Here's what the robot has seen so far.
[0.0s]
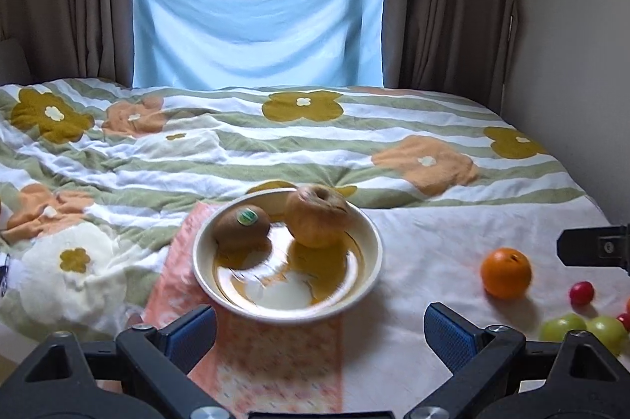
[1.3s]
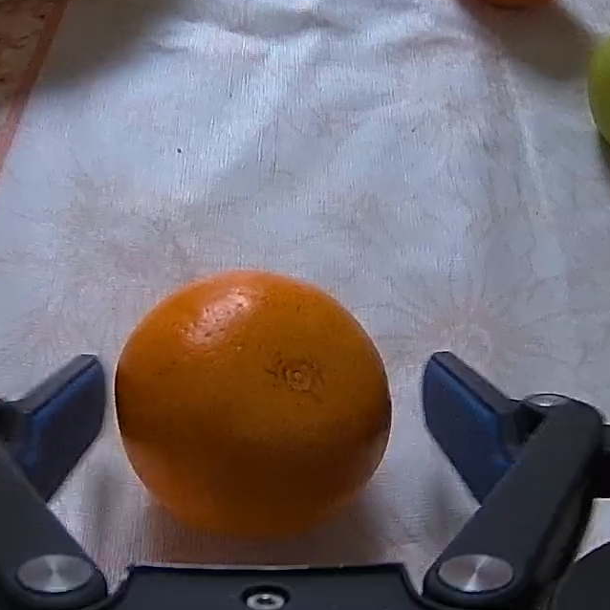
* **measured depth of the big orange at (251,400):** 11.8 centimetres
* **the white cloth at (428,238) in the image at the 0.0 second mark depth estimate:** 44.9 centimetres
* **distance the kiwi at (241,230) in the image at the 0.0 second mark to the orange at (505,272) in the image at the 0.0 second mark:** 28.6 centimetres
